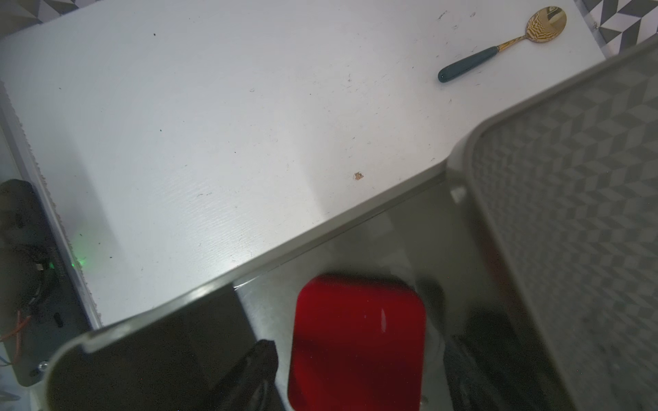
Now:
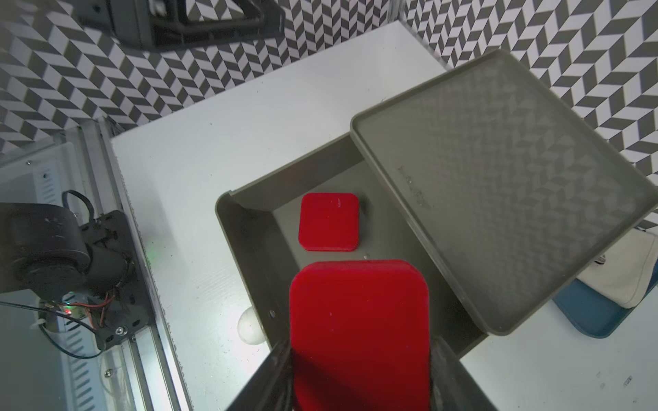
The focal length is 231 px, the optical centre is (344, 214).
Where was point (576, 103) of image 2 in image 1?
out of view
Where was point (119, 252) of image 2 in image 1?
[26, 251]
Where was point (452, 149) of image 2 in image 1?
out of view
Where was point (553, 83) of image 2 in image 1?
out of view
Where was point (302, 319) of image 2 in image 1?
moved
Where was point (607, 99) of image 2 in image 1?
out of view
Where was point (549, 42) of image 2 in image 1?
out of view
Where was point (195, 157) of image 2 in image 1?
[134, 95]
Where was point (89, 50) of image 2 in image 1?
out of view
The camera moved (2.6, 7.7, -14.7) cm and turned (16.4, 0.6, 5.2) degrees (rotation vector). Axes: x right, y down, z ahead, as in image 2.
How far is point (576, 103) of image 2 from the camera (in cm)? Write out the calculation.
Same point in image 1: out of view, so can't triangulate
Depth ≈ 38.5 cm
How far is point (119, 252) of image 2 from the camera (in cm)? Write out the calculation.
Same point in image 1: (26, 251)
Lens distortion: small
Corrected for the turn = (26, 251) rotated by (-16.4, -0.6, -5.2) degrees = (-10, 360)
Shift in x = -10 - 119 = -129 px
Pixels from centre = -10 - 344 = -354 px
Depth = (focal length · move right - pixels from centre · move ahead) / shift = (231 · 2.6 - (-354) · (-14.7)) / (-129) = (600.6 - 5203.8) / (-129) = -4603.2 / (-129) = 35.7 cm
